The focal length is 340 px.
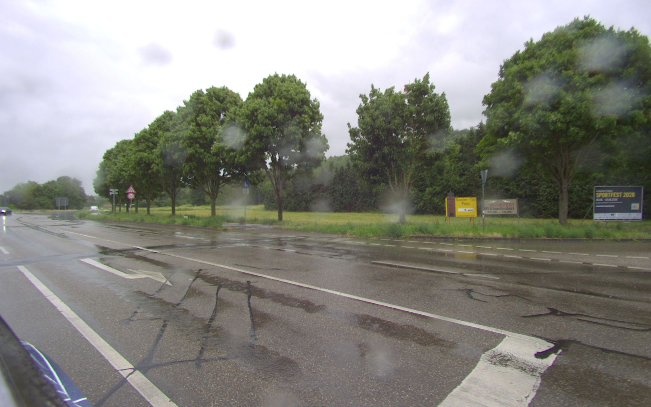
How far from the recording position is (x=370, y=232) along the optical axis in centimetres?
1702

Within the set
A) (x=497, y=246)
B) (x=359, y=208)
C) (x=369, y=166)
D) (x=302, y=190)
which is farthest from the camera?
(x=302, y=190)

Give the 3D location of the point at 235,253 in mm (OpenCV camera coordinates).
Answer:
(-2589, 1523, 10336)

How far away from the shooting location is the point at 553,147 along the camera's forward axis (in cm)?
2066

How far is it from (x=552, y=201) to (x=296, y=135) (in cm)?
3141

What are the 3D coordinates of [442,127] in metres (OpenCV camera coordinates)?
(7.52, -4.48, 20.91)

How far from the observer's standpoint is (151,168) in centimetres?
4072

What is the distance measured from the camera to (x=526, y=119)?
18348 millimetres

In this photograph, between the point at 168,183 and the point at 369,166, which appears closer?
the point at 369,166

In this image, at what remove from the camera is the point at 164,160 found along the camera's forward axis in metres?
31.0

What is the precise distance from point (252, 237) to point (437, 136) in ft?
42.9

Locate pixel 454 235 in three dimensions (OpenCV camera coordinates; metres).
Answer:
(6.08, 1.45, 15.40)

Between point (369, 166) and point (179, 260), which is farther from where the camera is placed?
point (369, 166)

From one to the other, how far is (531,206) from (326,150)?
88.9 ft

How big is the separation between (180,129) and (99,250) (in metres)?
20.0

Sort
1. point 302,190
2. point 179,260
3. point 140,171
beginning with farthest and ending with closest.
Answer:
1. point 302,190
2. point 140,171
3. point 179,260

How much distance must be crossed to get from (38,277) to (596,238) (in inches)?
748

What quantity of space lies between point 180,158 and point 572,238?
1070 inches

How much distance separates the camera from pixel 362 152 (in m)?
22.5

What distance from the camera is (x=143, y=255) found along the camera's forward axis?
9816 mm

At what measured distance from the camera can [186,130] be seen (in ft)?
96.1

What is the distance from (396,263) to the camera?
21.5 meters

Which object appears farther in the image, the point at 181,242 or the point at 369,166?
the point at 369,166
